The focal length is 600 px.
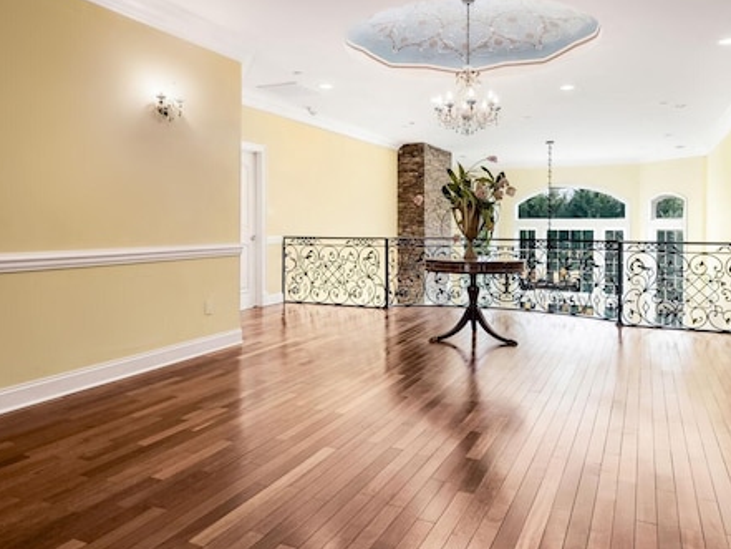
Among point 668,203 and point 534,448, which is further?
point 668,203

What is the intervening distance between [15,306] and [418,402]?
260cm

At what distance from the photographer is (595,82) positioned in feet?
22.6

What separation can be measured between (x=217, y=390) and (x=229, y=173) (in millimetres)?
2230

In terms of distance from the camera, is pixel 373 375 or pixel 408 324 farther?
pixel 408 324

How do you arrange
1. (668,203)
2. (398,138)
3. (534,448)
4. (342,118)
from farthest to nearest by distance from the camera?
1. (668,203)
2. (398,138)
3. (342,118)
4. (534,448)

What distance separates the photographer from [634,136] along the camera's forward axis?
1083 cm

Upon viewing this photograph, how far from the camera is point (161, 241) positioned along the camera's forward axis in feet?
16.1

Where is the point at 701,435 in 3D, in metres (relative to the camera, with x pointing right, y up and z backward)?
(1.84, -0.88, -3.22)

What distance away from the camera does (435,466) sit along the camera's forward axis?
2.83 m

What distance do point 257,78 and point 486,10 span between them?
9.19 ft

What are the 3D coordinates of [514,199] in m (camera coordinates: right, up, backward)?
(3.92, 1.96, -15.45)

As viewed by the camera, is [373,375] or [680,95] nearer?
[373,375]

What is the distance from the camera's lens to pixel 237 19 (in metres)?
4.97

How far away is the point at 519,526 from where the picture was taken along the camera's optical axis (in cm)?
225

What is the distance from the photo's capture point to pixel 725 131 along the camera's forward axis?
954cm

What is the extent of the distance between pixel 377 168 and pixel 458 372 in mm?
7077

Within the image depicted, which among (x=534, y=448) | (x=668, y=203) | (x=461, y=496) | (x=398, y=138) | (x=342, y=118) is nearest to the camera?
(x=461, y=496)

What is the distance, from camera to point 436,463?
9.41 ft

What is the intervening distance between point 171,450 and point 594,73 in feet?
19.2

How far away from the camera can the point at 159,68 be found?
476cm

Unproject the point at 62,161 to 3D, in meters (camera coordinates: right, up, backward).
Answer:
(-2.02, 0.75, -4.04)

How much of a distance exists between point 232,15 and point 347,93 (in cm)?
284
